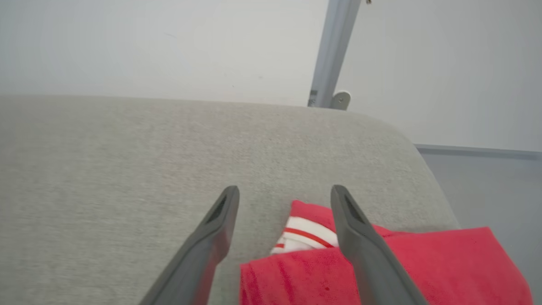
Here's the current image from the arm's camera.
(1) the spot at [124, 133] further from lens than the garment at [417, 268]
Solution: yes
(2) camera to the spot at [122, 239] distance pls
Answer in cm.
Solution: Its depth is about 18.3 cm.
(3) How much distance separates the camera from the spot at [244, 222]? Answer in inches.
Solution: I'd estimate 8.2 in.
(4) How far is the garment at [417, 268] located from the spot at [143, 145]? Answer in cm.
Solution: About 28.5 cm.
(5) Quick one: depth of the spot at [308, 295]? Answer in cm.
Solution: Roughly 14.7 cm from the viewpoint.
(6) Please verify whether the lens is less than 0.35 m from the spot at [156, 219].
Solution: yes
